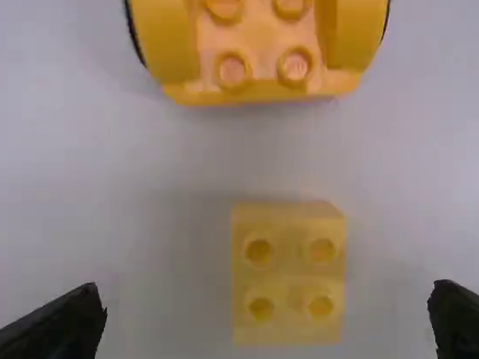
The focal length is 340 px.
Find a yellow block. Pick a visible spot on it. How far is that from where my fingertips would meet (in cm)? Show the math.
Where the fingertips would meet: at (267, 301), depth ≈ 9.5 cm
Yellow block: at (289, 274), depth ≈ 9.3 cm
Forward = object depth - fingertip depth = 9.3 - 9.5 = -0.2 cm
Right of the fingertips ≈ 0.6 cm
Down from the fingertips ≈ -0.8 cm
Distance = sqrt(forward^2 + right^2 + down^2) = sqrt((-0.2)^2 + 0.6^2 + (-0.8)^2) = 1.0 cm
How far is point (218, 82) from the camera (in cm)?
8.3
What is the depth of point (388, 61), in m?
0.106
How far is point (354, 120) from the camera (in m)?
0.108
